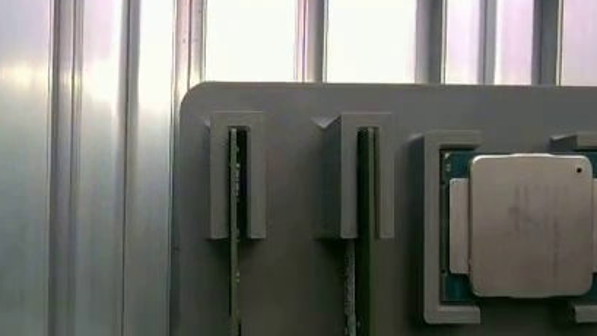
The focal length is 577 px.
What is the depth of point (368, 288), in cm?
16.0
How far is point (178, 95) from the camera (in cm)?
18.9
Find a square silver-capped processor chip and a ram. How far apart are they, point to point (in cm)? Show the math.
Square silver-capped processor chip: pixel (529, 227), depth ≈ 17.0 cm
Ram: pixel (235, 273), depth ≈ 15.7 cm
Offset in the image plane ≈ 8.9 cm
Depth offset = 17.0 - 15.7 = 1.3 cm
Straight-line distance = √(offset in the image plane² + depth offset²) = √(8.9² + 1.3²) = 9.0 cm
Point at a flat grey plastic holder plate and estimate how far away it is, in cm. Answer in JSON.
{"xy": [289, 329], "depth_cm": 18.2}
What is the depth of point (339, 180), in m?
0.162
